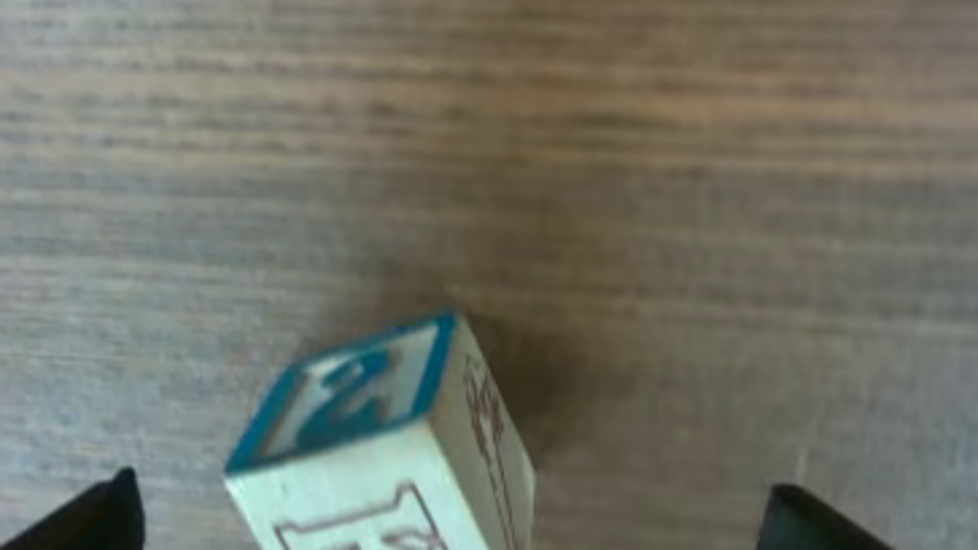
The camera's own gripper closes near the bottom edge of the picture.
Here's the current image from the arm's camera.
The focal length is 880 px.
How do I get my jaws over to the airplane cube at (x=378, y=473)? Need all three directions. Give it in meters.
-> 0.008 metres left; 0.003 metres up; 0.005 metres forward.
